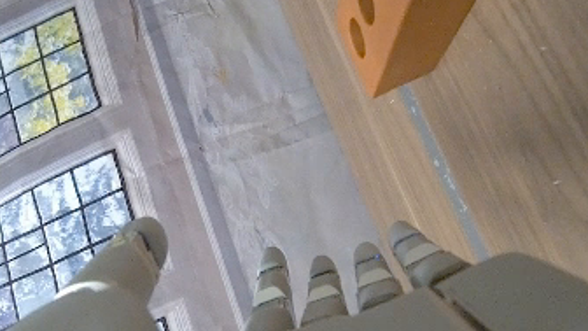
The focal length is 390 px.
I need the actual distance from the spot at (67, 270) to the spot at (573, 258), not the on-screen one. Measure in millimetres. Return JSON. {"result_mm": 549}
How far is the spot at (426, 62) from where the picture was taken, in millimetres? Return JSON. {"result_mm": 226}
Depth ordering question: the spot at (489, 65) in front of the spot at (100, 86) relative to the camera? Return JSON. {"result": true}
